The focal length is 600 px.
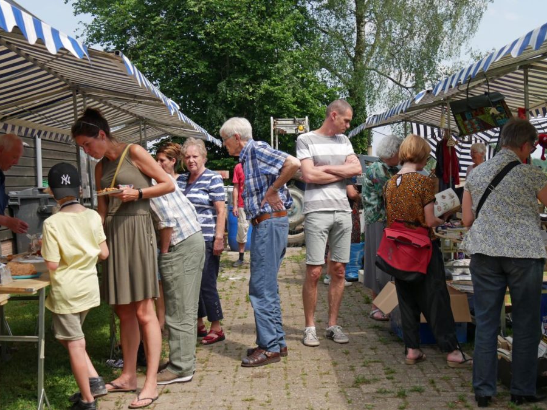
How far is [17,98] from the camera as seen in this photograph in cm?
612

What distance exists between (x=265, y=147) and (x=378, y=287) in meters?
2.49

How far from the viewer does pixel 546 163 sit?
7063 mm

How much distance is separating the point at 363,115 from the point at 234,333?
2001 cm

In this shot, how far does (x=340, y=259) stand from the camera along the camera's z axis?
5402 mm

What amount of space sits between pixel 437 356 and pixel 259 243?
182 cm

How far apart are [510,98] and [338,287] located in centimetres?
329

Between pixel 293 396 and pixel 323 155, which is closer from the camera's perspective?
pixel 293 396

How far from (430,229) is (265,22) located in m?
19.5

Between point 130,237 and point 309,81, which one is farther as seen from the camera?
point 309,81

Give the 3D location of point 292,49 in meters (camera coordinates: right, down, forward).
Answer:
(0.80, -6.52, 25.15)

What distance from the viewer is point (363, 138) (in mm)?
24599

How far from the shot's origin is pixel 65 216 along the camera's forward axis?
12.2 ft

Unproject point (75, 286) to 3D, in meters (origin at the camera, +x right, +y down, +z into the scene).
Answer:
(-1.23, 0.51, 3.74)

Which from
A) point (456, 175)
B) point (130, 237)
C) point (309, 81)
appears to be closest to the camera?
point (130, 237)

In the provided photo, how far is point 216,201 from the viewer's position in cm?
554

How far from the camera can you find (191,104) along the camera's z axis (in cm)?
2294

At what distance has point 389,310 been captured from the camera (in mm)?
5629

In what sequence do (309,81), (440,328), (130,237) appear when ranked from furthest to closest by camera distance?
(309,81), (440,328), (130,237)

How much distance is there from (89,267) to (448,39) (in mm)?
22387

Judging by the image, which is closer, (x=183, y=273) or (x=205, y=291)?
(x=183, y=273)

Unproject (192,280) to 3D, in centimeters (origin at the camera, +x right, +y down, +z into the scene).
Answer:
(-59, 55, 441)

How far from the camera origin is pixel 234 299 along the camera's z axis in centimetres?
779
